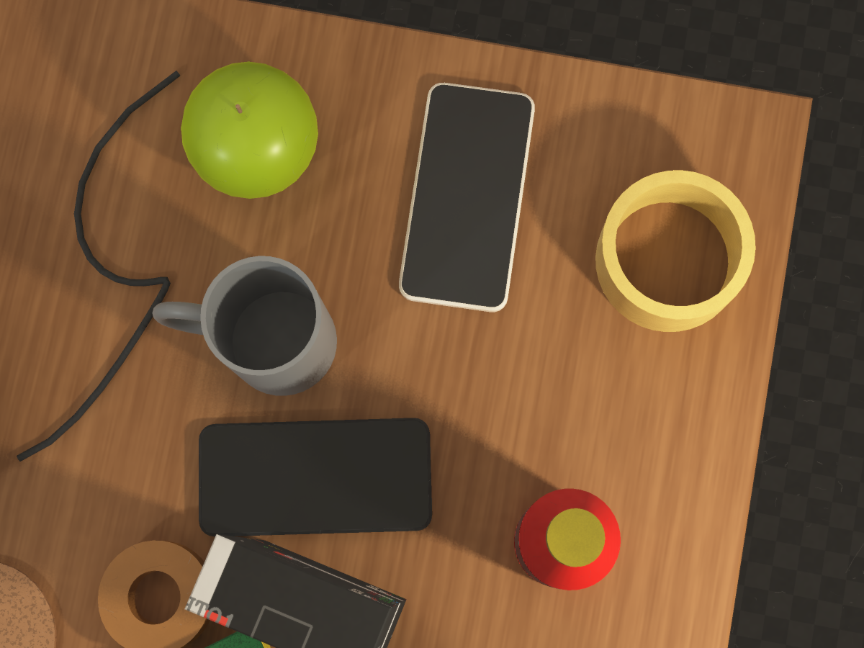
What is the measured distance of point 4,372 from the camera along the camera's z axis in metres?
0.922

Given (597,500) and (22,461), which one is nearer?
(597,500)

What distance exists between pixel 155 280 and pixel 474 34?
93.6 centimetres

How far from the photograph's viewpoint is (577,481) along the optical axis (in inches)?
35.53

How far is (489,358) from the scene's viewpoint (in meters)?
0.916

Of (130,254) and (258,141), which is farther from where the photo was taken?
(130,254)

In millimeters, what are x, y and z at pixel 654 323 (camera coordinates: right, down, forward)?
(137, 0, 896)

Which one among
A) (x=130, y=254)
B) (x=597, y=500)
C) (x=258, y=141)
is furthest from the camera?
(x=130, y=254)

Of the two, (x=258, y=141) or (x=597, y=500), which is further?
(x=258, y=141)

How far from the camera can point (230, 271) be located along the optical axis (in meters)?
0.829

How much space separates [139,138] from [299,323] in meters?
0.163

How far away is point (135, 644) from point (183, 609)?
0.115 feet

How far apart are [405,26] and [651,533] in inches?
40.28

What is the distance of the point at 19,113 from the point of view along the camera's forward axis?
3.118 feet

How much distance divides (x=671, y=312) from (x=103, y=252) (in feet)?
1.187

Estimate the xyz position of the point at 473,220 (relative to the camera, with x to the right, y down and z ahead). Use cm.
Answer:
(2.6, -6.5, 92.3)

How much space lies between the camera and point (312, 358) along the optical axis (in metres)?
0.844

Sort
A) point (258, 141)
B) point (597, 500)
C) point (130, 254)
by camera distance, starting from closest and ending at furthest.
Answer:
point (597, 500) → point (258, 141) → point (130, 254)

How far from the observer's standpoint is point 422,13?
1779 millimetres

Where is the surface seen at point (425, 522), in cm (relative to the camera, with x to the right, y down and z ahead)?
(-0.4, 12.2, 89.2)

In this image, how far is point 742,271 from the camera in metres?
0.873

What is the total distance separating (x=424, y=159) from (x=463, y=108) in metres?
0.042

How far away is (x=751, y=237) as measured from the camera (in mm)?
876
